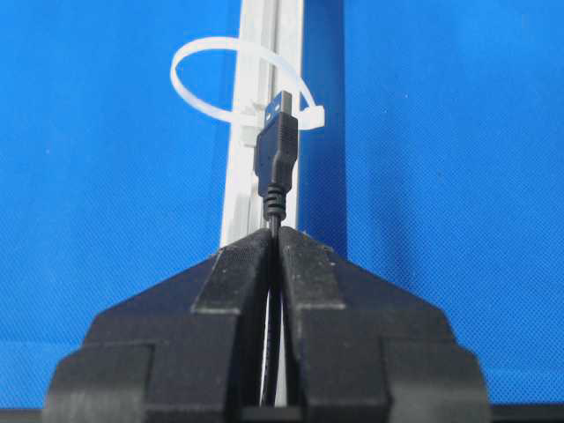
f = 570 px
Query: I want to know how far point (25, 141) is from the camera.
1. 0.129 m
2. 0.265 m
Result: 2.
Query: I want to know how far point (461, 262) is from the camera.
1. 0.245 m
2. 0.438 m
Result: 1.
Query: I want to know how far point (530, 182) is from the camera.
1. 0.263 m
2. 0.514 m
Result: 1.
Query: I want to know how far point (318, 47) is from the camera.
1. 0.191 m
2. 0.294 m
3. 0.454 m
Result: 2.
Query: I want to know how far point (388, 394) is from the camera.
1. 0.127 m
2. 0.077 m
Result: 2.
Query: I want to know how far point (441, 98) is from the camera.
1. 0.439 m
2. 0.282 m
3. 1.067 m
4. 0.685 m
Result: 2.
